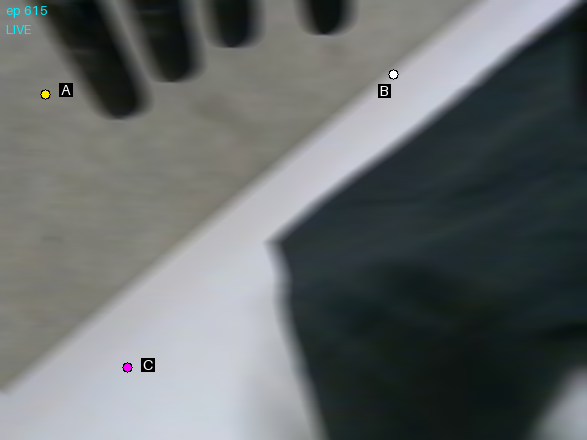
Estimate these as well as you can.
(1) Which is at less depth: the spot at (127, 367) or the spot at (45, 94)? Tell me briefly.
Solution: The spot at (127, 367), by the look of it.
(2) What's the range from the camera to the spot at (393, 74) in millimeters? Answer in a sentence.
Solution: The camera is 781 millimetres from the spot at (393, 74).
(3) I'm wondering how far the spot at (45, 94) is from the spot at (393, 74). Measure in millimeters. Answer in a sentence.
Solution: I get 435 millimetres.
